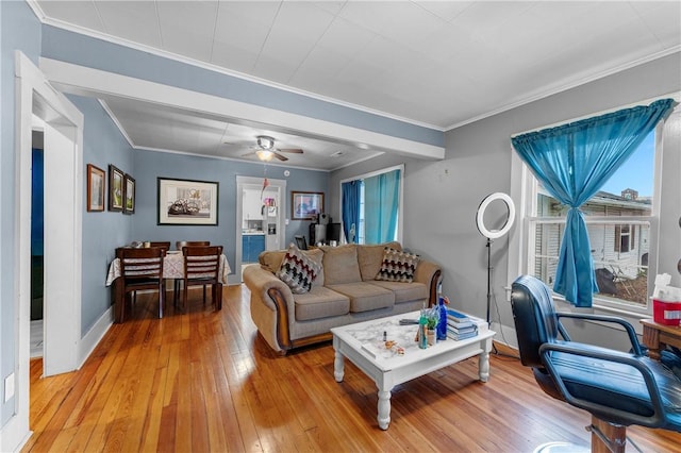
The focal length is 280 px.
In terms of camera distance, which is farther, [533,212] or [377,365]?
[533,212]

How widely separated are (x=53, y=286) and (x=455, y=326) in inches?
127

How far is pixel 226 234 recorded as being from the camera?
222 inches

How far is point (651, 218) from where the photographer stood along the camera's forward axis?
6.97 feet

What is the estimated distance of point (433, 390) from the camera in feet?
7.13

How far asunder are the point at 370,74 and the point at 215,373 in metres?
2.89

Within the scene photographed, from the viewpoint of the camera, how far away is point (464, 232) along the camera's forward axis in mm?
3461

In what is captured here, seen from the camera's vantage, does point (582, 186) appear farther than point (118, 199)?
No

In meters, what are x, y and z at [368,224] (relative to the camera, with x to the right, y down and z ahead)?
(0.53, -0.03, 5.22)

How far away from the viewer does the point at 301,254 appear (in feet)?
10.6

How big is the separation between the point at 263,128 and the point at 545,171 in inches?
107

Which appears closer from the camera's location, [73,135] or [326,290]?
[73,135]

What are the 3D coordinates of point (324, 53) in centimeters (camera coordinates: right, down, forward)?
(-13, -133, 215)

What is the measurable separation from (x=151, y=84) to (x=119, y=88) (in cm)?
21

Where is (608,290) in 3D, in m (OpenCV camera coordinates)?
(2.33, 0.56, 2.43)

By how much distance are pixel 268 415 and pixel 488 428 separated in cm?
142

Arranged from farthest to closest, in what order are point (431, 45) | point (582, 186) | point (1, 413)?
point (582, 186), point (431, 45), point (1, 413)

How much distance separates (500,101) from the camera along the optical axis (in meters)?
2.94

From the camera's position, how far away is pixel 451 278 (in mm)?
3648

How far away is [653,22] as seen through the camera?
179 centimetres

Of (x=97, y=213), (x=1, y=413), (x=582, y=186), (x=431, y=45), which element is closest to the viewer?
(x=1, y=413)

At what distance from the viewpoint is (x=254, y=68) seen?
7.70ft

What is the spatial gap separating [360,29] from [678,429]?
257 centimetres
